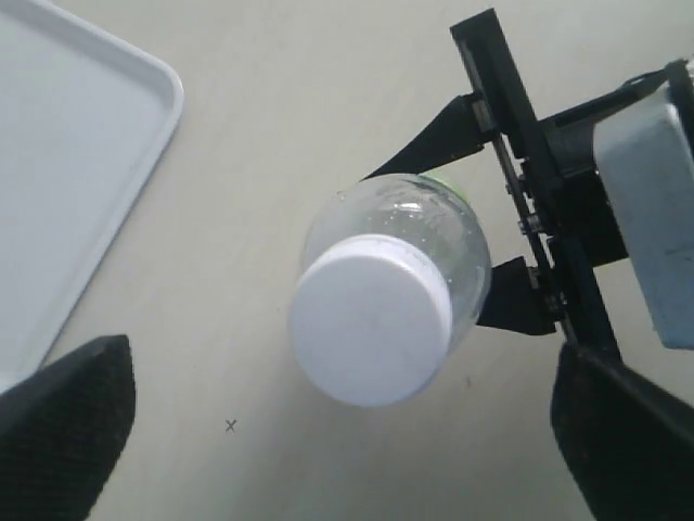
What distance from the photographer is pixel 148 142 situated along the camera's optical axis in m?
0.37

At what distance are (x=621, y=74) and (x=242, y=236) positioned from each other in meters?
0.27

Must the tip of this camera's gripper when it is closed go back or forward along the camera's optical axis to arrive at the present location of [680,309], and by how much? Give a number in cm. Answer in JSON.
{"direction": "forward", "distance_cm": 3.0}

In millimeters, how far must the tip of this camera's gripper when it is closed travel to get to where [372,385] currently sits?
5

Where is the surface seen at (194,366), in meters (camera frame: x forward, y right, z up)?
(0.348, -0.097, -0.084)

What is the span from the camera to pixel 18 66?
37.9 cm

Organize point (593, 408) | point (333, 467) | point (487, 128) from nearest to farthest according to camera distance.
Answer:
point (593, 408) → point (487, 128) → point (333, 467)

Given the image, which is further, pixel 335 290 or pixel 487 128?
pixel 487 128

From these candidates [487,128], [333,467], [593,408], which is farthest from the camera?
[333,467]

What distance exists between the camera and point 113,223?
36.1cm

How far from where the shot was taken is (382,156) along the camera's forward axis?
0.35 metres

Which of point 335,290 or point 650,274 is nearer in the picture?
point 335,290

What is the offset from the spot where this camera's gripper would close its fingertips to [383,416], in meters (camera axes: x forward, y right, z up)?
(0.215, 0.022, -0.080)

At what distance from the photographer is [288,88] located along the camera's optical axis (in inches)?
14.34

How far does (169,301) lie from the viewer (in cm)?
35.4

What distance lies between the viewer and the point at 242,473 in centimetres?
33.7

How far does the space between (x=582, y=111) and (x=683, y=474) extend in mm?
152

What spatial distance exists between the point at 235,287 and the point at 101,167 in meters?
0.12

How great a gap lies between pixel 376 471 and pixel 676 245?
0.802 ft

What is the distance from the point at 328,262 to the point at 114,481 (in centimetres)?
30.3

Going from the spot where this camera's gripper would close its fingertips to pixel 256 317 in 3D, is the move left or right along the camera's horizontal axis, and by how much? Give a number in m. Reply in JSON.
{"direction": "left", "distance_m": 0.059}

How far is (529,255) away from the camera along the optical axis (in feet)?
1.12

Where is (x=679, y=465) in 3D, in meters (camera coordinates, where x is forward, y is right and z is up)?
(0.080, 0.050, -0.034)

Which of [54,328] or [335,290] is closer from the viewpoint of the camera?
[335,290]

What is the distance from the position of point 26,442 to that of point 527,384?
0.30 metres

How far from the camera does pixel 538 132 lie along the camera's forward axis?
204 millimetres

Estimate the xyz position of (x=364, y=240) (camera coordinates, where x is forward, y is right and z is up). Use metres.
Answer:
(0.127, 0.005, -0.001)
